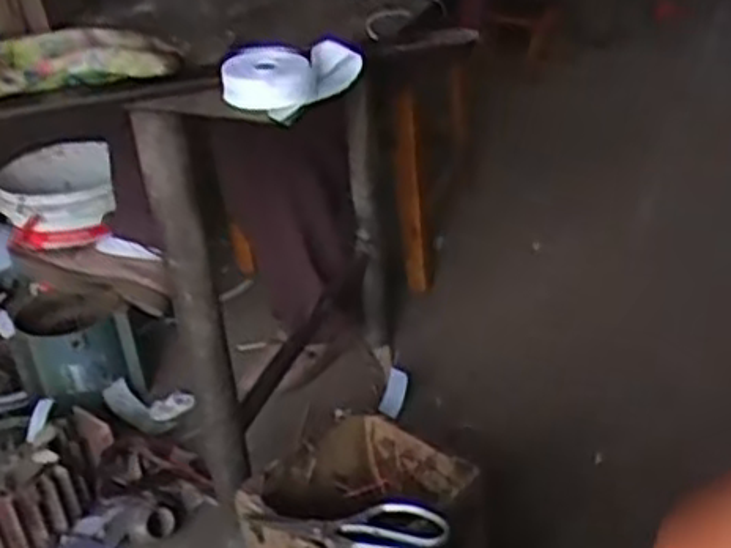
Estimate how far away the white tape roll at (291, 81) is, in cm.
82.2
